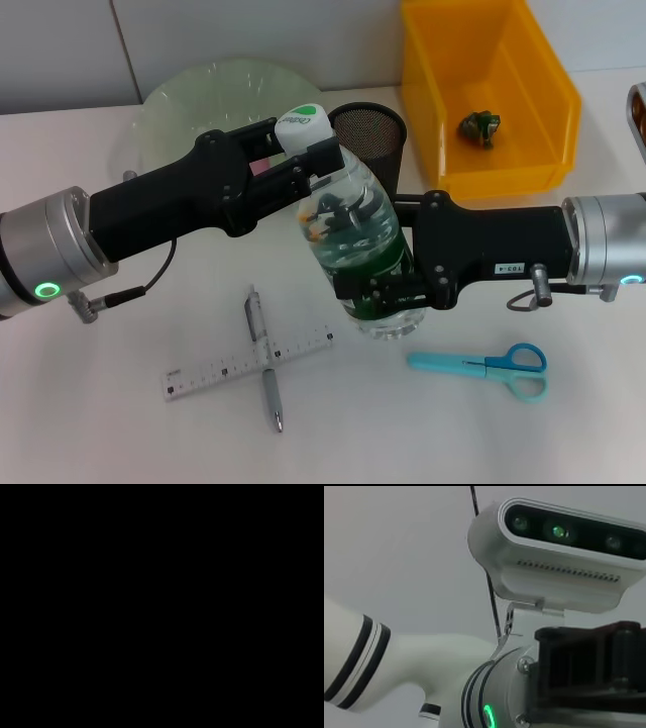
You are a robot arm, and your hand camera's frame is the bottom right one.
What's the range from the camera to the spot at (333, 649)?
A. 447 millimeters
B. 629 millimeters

A

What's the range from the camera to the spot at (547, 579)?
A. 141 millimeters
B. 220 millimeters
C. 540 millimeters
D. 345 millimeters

D

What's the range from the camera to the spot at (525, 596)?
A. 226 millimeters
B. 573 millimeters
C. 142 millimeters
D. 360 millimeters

D

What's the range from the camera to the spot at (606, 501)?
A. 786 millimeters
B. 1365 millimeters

A

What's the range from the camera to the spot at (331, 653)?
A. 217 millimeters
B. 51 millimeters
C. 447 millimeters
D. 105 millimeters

C

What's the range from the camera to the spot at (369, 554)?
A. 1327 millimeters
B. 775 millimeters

B

